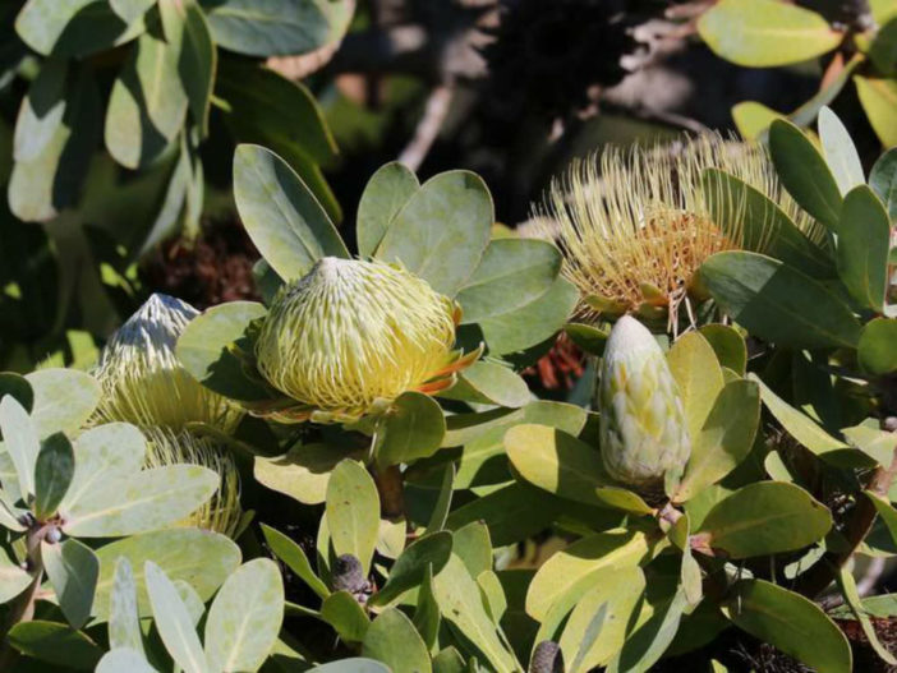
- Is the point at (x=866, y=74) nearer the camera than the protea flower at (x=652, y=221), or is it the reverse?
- The protea flower at (x=652, y=221).
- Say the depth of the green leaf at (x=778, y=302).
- 95.6 cm.
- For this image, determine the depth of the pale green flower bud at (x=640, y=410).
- 91.0 cm.
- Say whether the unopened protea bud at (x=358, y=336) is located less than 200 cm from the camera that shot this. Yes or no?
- Yes.
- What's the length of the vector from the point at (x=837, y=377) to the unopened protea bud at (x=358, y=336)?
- 23.2 cm.
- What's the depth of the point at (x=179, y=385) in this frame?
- 101.9 cm.
